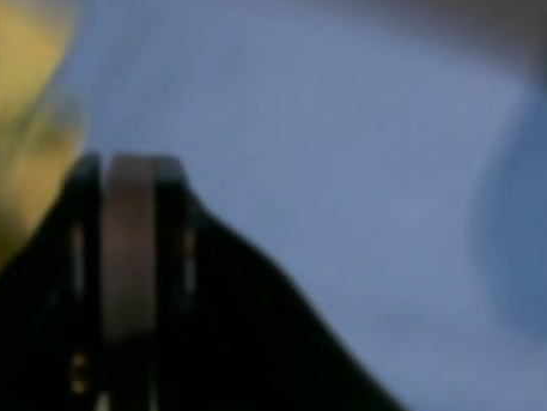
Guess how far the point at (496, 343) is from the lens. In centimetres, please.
roughly 22.9 cm
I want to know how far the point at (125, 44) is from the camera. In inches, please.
roughly 7.8 in
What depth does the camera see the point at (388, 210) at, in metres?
roughly 0.221 m
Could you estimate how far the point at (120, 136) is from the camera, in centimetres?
roughly 19.5 cm
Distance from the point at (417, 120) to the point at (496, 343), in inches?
roughly 3.0 in
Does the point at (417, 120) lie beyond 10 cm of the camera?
yes
